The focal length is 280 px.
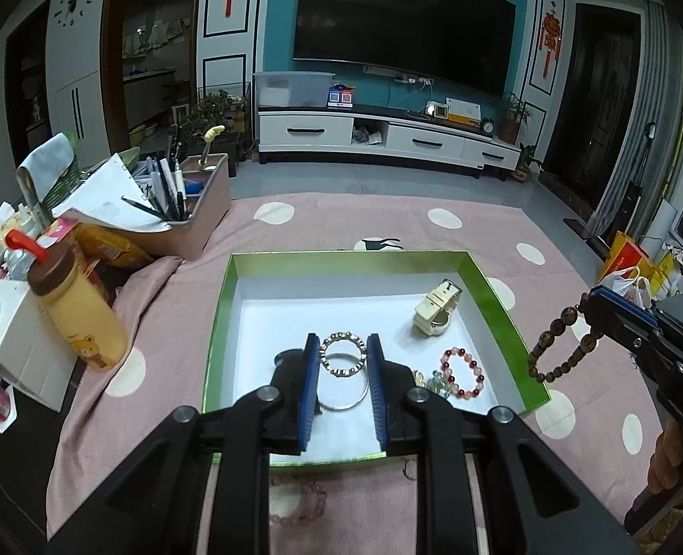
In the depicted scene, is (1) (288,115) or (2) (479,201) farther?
(2) (479,201)

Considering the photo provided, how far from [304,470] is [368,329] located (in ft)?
0.576

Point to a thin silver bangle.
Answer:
(344, 403)

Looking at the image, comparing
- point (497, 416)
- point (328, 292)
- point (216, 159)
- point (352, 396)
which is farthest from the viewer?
point (216, 159)

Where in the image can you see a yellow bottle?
(79,310)

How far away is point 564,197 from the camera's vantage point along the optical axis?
198.2 centimetres

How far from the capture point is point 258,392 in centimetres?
8.0

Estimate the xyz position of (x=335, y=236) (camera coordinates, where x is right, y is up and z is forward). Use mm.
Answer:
(-9, 64, 437)

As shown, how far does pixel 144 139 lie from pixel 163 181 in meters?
3.112

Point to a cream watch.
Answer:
(437, 312)

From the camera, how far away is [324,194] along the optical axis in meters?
0.513

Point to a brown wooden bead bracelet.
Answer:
(555, 351)

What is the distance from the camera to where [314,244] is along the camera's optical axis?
41.9 centimetres

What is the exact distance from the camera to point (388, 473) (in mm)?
196

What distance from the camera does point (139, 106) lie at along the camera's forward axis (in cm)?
195.9

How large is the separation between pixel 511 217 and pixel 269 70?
72.07 inches

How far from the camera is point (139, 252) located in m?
0.311

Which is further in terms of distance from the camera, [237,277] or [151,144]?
[151,144]

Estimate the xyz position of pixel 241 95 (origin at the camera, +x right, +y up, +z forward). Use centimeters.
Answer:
(-71.3, 128.2, 157.5)

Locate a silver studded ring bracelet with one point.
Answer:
(344, 353)

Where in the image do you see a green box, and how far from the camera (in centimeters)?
(342,254), 29.3 centimeters

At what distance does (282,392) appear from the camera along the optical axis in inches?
3.19

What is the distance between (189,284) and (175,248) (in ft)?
0.201
